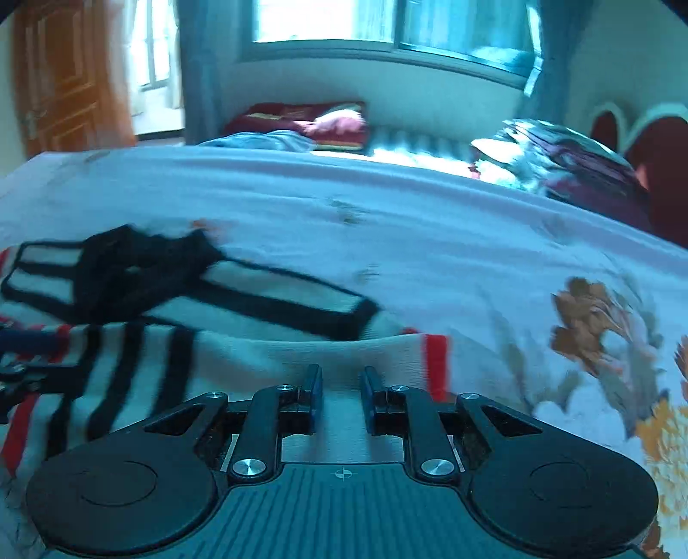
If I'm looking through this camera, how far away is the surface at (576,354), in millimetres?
Roughly 186mm.
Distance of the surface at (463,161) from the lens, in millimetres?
It's 1257mm away.
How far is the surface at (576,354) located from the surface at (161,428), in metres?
That's roughly 0.246m.
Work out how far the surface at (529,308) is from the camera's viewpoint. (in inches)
The depth is 8.5in.
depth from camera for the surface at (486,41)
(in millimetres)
The surface at (486,41) sits about 1232mm away.
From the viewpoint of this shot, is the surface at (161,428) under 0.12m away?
yes
